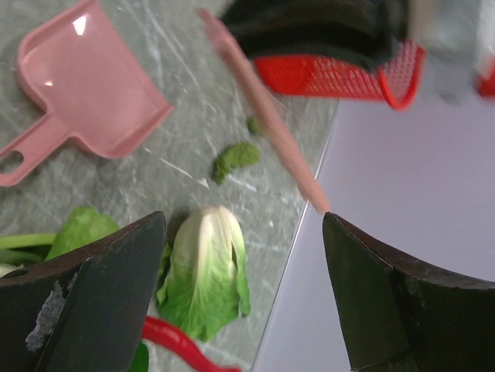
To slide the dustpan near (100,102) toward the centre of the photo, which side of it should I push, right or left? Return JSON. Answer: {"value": "left"}
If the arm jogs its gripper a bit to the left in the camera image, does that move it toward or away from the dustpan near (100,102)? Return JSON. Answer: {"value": "toward"}
